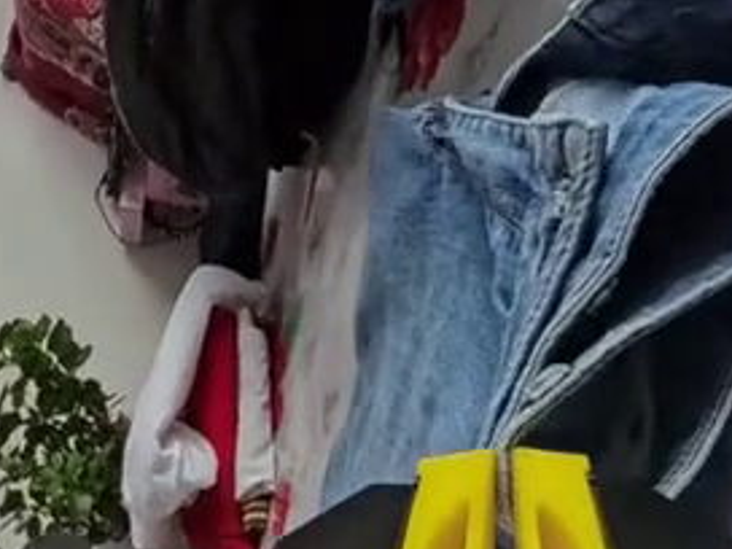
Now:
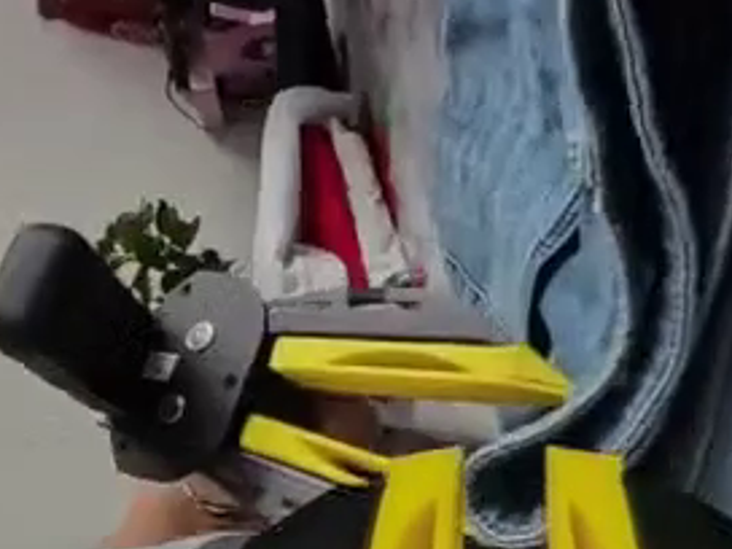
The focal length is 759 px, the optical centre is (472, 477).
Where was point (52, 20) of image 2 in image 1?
[12, 81]
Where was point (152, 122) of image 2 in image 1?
[75, 219]
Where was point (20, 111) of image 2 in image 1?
out of view
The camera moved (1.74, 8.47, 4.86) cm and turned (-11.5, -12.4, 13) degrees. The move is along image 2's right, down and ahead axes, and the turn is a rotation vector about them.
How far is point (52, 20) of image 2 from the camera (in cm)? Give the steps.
In image 1: (12, 81)
Lens distortion: too large to triangulate
Estimated depth ~ 139.0 cm
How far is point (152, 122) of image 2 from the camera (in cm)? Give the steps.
In image 1: (75, 219)
Lens distortion: too large to triangulate
Estimated depth ~ 147.8 cm
